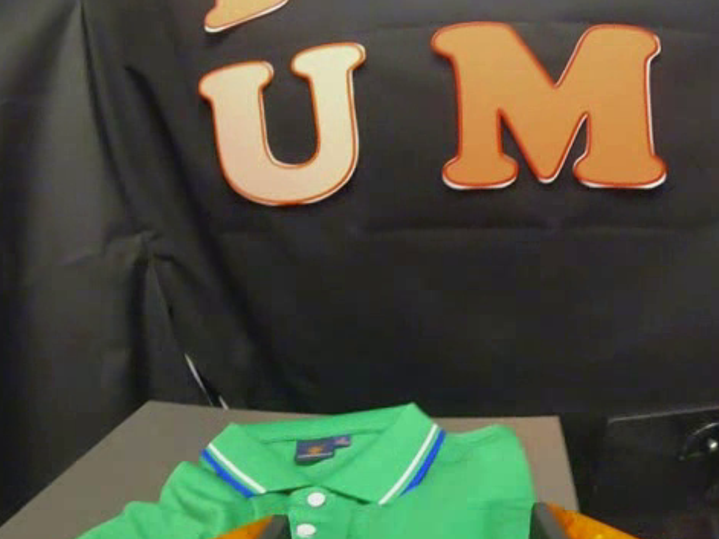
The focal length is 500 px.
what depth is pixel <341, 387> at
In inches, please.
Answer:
43
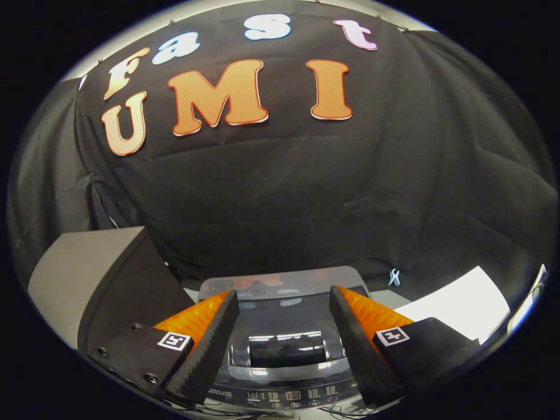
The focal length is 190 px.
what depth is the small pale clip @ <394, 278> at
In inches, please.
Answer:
44
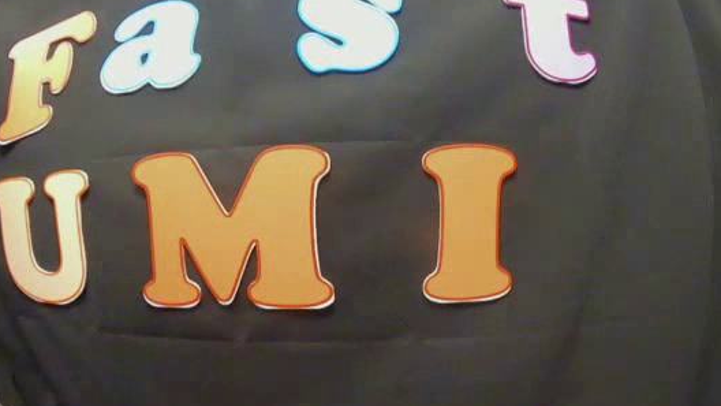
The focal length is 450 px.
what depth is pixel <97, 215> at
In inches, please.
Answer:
33
